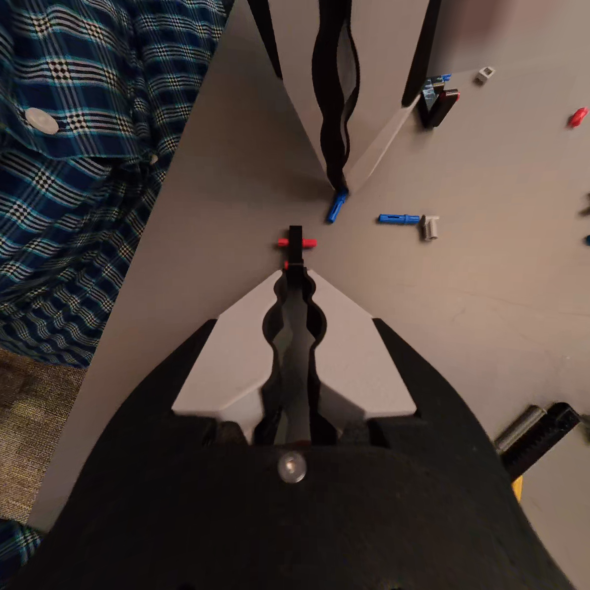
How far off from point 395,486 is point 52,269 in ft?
0.748

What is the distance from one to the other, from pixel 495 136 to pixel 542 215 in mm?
60

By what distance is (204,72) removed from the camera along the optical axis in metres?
0.215

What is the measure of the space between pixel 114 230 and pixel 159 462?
20.5 cm

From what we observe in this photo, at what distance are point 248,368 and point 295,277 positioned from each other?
8.4cm

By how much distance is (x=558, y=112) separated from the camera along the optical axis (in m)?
0.164

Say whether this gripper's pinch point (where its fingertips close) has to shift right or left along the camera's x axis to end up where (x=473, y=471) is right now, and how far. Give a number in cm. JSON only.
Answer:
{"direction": "right", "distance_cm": 3.7}

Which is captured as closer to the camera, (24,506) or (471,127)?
(471,127)

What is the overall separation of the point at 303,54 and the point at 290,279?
4.03 inches

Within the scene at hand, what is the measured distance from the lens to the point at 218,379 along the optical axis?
71 millimetres

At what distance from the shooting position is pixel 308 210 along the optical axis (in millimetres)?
163

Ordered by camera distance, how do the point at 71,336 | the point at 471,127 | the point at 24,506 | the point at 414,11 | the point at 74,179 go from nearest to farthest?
the point at 414,11, the point at 74,179, the point at 471,127, the point at 71,336, the point at 24,506

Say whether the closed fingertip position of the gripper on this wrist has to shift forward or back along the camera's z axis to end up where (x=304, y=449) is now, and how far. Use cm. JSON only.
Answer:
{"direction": "back", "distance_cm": 10.0}

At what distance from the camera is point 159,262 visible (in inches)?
6.38

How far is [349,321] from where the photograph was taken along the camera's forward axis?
93 mm

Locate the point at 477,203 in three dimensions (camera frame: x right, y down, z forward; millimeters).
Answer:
(116, -58, 157)

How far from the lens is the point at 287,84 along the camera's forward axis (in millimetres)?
115

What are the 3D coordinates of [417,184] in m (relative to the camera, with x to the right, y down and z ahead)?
(0.080, -0.072, 0.162)

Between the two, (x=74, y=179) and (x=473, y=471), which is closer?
(x=473, y=471)

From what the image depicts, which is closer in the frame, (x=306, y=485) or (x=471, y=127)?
(x=306, y=485)

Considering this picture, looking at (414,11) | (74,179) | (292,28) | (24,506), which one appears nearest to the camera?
(414,11)

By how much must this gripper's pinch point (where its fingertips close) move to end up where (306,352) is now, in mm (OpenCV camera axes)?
(6, 49, -4)

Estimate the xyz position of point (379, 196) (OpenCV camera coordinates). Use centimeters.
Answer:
(5.5, -6.5, 16.2)

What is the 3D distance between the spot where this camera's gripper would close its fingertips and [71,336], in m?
0.209

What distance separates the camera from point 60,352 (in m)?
0.227

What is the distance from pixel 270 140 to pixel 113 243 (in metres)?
0.147

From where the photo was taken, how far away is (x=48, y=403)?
0.852 m
